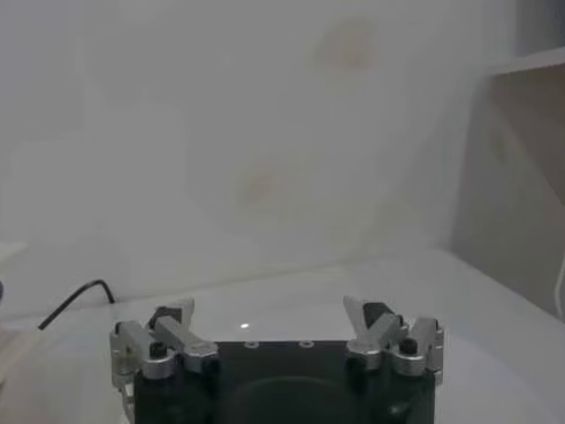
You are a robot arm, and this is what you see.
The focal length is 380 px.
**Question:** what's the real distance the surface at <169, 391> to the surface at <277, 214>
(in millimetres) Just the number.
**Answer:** 450

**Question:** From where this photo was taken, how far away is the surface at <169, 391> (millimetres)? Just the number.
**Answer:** 133

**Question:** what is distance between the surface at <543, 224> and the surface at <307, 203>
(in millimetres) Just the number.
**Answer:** 398

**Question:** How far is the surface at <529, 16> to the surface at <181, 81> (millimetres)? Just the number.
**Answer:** 497

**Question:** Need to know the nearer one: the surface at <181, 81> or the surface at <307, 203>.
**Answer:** surface at <181, 81>

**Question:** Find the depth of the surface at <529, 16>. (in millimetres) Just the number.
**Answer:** 564

